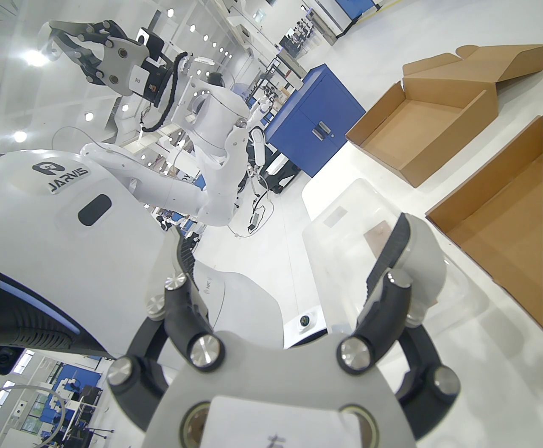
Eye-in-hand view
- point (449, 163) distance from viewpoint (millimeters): 401
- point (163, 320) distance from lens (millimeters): 77
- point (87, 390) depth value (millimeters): 2426
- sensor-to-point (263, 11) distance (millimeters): 4865
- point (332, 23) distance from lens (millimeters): 4706
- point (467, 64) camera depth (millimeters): 477
